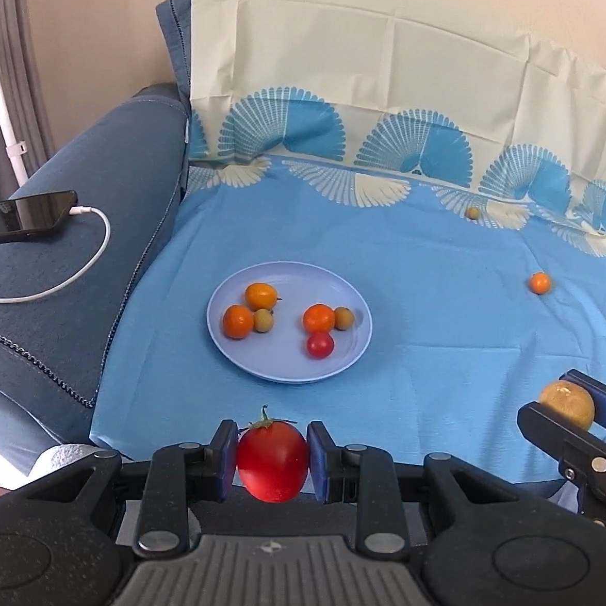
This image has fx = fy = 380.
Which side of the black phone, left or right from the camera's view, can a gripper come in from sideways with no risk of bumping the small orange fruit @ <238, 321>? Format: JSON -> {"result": "left"}
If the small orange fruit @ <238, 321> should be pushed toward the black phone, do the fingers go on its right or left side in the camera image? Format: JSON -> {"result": "right"}
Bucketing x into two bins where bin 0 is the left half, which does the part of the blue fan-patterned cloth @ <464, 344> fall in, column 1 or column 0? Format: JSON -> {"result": "column 1"}
